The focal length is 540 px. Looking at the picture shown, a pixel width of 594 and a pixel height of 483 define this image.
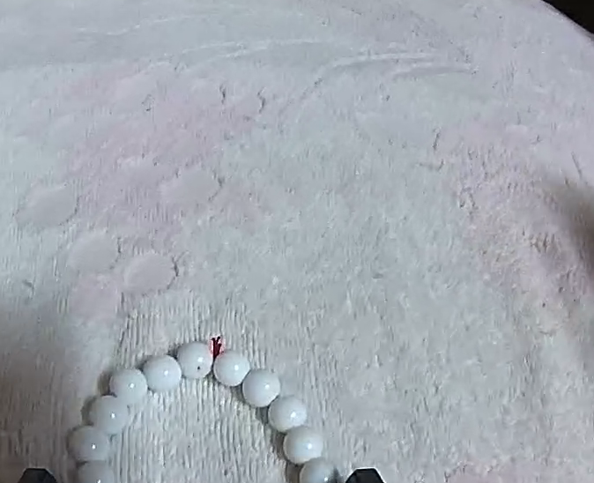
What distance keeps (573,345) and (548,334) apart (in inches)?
0.46

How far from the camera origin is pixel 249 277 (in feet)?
0.534

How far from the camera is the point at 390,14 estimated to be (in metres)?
0.364

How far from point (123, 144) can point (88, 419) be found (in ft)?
0.368

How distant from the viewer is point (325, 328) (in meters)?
0.155

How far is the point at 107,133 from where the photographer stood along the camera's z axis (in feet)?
0.657

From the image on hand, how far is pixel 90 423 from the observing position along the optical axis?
12.1 centimetres

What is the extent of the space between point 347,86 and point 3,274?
0.594 feet

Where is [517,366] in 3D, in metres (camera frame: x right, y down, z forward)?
(0.072, 0.037, 0.161)

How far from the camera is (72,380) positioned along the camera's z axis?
128mm

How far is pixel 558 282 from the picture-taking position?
7.71 inches

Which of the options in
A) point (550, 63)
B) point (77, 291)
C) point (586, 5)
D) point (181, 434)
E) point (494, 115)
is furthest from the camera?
point (586, 5)

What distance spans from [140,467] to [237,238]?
0.080m

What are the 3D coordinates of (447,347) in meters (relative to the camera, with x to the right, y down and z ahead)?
(0.047, 0.031, 0.160)

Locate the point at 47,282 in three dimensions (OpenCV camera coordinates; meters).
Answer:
(-0.073, 0.011, 0.148)

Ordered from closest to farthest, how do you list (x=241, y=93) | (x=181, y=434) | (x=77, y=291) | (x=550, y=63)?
(x=181, y=434) → (x=77, y=291) → (x=241, y=93) → (x=550, y=63)

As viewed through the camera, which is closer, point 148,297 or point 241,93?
point 148,297

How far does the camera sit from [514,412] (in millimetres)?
149

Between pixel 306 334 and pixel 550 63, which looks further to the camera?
pixel 550 63

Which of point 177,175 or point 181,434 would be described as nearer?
point 181,434

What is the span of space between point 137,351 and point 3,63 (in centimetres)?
18.4

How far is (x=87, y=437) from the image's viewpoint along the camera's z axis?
11.6 centimetres

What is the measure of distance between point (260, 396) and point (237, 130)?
117 millimetres
